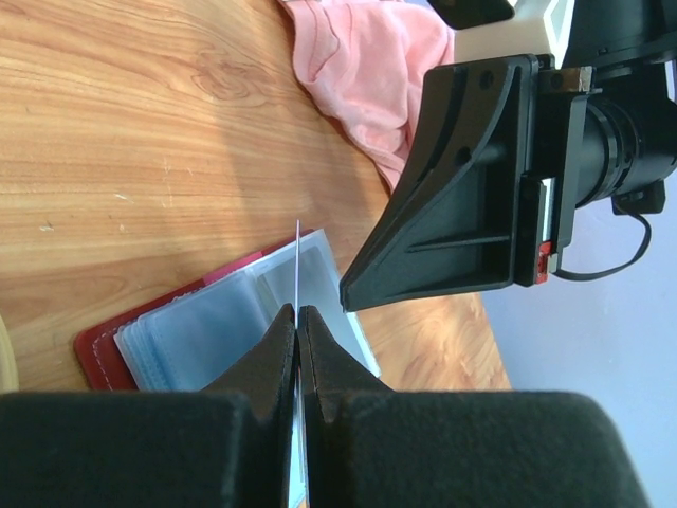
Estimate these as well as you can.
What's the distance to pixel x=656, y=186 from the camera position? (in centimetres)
27.0 centimetres

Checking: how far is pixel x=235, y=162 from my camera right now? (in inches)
9.1 inches

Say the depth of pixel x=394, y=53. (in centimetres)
36.3 centimetres

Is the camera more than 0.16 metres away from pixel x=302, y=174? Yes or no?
Yes

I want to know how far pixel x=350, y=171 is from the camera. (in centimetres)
35.6 centimetres

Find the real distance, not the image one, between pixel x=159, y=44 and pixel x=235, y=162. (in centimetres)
6.4 centimetres

